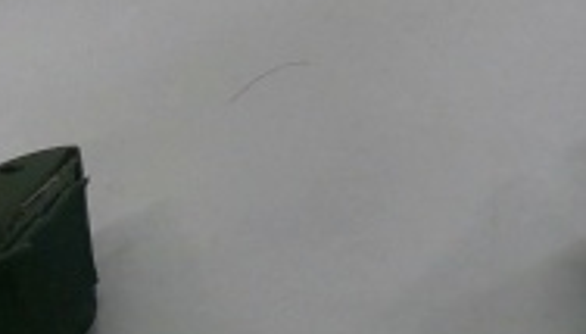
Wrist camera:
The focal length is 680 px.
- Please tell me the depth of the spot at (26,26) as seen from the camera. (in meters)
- 0.129 meters.
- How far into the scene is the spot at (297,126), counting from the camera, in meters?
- 0.117 meters.
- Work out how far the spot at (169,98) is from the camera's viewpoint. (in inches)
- 4.7 inches.
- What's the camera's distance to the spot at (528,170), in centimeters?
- 11.2 centimeters.
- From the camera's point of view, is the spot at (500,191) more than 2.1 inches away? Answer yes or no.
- Yes.
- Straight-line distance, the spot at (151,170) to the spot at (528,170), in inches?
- 2.5 inches.
